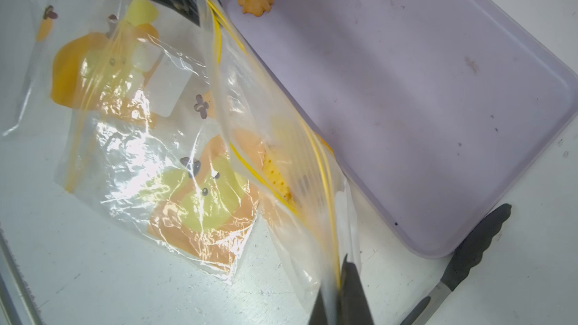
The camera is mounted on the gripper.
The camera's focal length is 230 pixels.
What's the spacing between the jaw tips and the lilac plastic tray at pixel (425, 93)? about 24.7 centimeters
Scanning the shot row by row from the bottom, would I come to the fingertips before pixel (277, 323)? no
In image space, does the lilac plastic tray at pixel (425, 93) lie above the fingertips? yes
